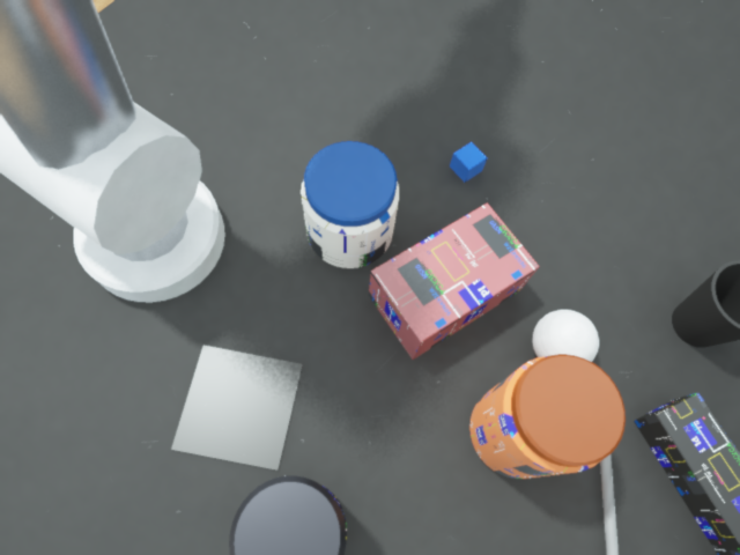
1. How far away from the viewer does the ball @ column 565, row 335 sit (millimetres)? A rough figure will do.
The distance from the camera to the ball @ column 565, row 335 is 457 mm.
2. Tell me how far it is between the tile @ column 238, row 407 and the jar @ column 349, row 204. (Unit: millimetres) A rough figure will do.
The distance separating the tile @ column 238, row 407 and the jar @ column 349, row 204 is roughly 202 mm.
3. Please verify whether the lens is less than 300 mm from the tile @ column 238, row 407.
no
